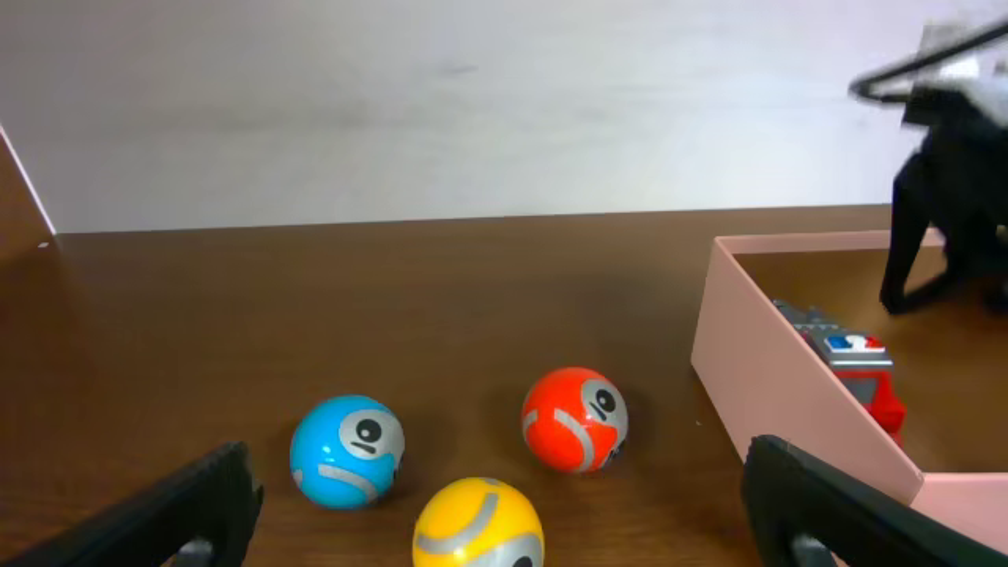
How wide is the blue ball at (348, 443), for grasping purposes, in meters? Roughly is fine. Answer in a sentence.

For the blue ball at (348, 443), the width is 0.06 meters.

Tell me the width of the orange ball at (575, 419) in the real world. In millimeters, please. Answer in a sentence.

Width-wise, the orange ball at (575, 419) comes in at 55 millimeters.

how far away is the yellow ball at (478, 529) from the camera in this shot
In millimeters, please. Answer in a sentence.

The range from the camera to the yellow ball at (478, 529) is 208 millimeters.

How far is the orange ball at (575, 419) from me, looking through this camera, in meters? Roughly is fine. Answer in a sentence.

From the lens, the orange ball at (575, 419) is about 0.27 meters away.

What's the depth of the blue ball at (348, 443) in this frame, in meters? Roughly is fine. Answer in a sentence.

The estimated depth of the blue ball at (348, 443) from the camera is 0.25 meters.

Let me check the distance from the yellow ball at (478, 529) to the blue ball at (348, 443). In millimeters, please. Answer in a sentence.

The vector from the yellow ball at (478, 529) to the blue ball at (348, 443) has a length of 82 millimeters.

